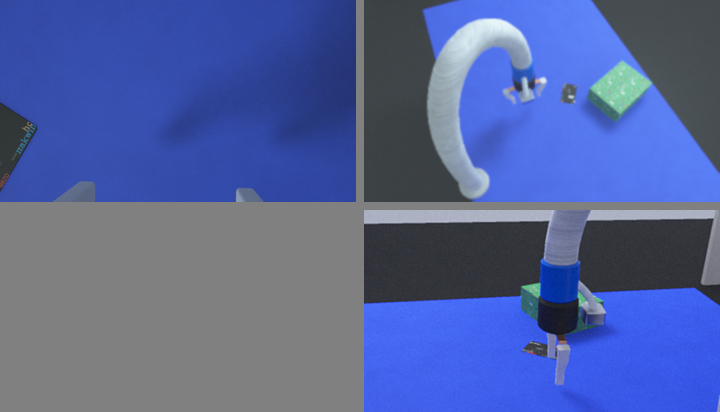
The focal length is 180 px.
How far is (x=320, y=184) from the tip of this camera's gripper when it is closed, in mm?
136

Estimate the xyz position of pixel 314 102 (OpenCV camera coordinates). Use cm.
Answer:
(11.2, 0.2, 15.1)

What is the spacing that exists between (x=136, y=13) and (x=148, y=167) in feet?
0.43

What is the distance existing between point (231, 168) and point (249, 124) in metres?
0.04

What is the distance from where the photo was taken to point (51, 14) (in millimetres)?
156

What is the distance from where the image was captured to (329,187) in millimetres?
153

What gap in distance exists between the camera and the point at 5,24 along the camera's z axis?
15.8 cm

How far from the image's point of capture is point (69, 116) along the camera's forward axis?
159 millimetres

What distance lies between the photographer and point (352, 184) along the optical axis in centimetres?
15.2

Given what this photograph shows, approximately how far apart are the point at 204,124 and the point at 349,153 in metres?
0.12

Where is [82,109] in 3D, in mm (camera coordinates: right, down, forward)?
(-82, 8, 159)

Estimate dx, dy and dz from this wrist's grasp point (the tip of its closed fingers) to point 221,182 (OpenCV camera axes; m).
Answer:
(0.044, 0.015, 0.053)

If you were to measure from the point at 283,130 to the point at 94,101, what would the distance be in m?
0.16

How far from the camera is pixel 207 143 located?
0.510ft

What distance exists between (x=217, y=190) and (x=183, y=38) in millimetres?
131

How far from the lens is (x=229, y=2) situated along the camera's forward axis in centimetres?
15.0

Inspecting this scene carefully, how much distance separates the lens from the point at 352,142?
0.495 ft

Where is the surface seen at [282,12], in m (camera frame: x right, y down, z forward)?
(0.084, -0.071, 0.149)

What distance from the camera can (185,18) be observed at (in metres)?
0.15

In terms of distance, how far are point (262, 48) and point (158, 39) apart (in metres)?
0.09

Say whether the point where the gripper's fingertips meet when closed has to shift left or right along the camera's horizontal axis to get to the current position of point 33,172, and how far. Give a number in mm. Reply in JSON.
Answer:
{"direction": "left", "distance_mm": 120}
